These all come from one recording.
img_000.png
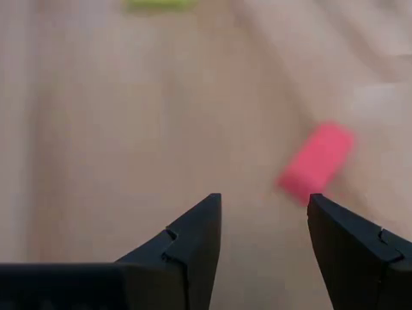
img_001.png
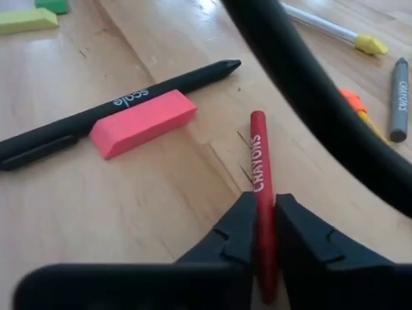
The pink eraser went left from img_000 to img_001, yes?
yes

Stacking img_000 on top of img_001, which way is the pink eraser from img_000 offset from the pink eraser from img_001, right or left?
right

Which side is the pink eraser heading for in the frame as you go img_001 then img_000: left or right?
right

